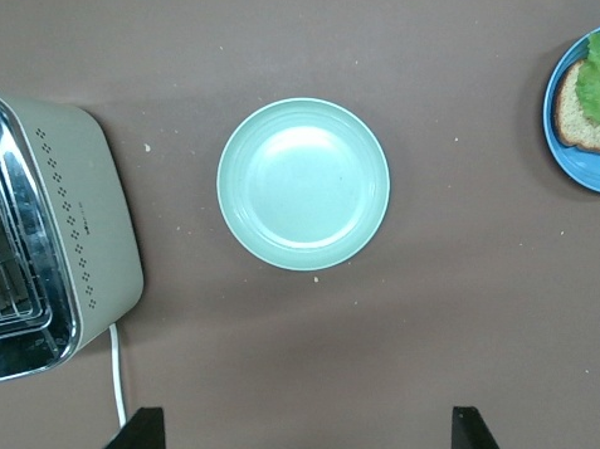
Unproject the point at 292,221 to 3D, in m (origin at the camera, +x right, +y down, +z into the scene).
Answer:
(-0.008, -0.003, 0.589)

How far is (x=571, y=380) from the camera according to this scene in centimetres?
60.6

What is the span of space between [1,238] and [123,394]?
292mm

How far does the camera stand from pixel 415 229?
58.9 cm

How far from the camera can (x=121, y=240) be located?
553mm

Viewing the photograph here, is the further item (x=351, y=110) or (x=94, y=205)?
(x=351, y=110)

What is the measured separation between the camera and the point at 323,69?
56.7 centimetres

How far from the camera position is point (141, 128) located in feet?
1.927

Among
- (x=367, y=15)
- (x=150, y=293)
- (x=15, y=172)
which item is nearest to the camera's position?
(x=15, y=172)

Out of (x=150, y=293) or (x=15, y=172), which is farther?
(x=150, y=293)

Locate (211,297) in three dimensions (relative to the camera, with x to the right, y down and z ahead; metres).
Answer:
(-0.108, 0.090, 0.613)

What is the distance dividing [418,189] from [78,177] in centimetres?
36.8

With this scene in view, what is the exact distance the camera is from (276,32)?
0.564 metres

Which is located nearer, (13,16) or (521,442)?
(13,16)

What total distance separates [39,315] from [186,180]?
8.88 inches

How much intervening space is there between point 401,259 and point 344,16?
0.294 metres

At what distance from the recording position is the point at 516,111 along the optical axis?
1.848ft

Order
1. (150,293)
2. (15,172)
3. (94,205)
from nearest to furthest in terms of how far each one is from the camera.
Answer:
(15,172) < (94,205) < (150,293)

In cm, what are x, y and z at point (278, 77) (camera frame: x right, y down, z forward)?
(-2.4, -17.1, 57.1)

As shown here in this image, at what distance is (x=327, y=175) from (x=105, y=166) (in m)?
0.248

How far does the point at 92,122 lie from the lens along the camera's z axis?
560 mm

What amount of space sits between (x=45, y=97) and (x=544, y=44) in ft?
1.914

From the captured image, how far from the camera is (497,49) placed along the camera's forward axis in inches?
21.82
